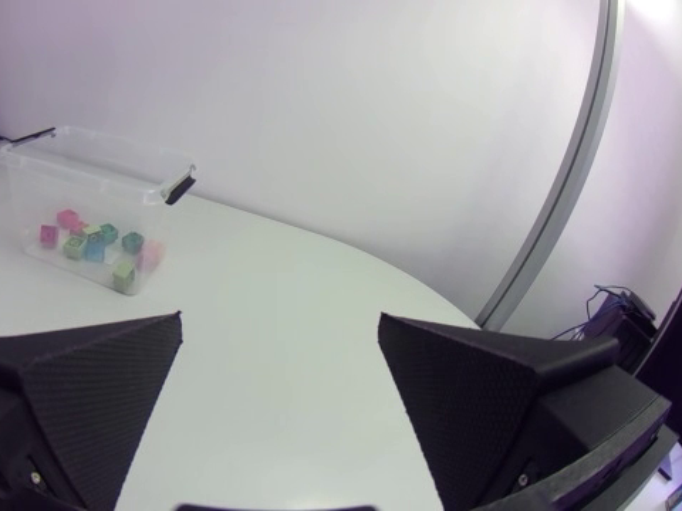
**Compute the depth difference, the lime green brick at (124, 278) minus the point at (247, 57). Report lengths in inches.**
-9.1 inches

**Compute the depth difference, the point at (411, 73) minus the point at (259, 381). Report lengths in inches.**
10.9 inches

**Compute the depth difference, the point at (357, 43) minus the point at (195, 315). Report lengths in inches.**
7.5 inches

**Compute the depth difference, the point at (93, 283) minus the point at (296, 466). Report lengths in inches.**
3.1 inches

